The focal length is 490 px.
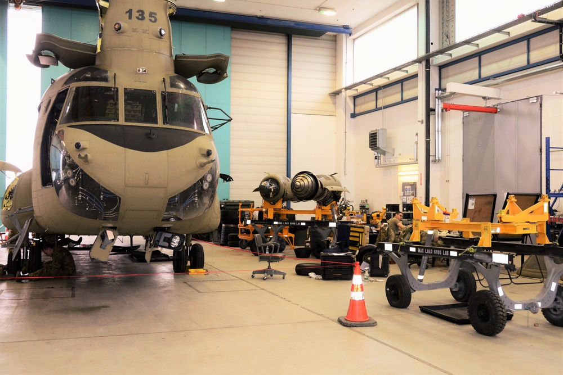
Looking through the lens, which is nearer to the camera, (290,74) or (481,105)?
(481,105)

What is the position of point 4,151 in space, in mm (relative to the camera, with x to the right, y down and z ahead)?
(-10718, -1396, 19094)

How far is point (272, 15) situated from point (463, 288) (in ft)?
56.1

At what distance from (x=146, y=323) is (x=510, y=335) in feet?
13.1

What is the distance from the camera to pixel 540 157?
13328 millimetres

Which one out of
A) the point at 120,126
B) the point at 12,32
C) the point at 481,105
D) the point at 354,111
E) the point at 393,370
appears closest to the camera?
the point at 393,370

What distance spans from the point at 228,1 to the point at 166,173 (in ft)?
50.5

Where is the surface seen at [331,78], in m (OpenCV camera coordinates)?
(2.40, -5.26, 23.72)

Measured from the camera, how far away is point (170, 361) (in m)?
4.23

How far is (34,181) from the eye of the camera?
7012 millimetres

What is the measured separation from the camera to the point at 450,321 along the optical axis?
5824 mm

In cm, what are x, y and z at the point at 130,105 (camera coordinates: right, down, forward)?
(-208, -113, 679)

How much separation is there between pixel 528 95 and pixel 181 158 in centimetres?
1137

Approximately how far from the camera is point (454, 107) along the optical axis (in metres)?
15.2

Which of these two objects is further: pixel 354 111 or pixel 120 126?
pixel 354 111

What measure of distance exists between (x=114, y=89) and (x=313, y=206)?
17.0m

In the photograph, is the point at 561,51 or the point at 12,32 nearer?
the point at 561,51

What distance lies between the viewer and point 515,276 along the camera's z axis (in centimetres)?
958

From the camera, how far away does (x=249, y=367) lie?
4.10m

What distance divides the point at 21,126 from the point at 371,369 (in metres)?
19.4

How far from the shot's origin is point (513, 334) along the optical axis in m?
5.37

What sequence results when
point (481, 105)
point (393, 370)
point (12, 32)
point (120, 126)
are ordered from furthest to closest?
point (12, 32) → point (481, 105) → point (120, 126) → point (393, 370)

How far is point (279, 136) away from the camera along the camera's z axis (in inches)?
897
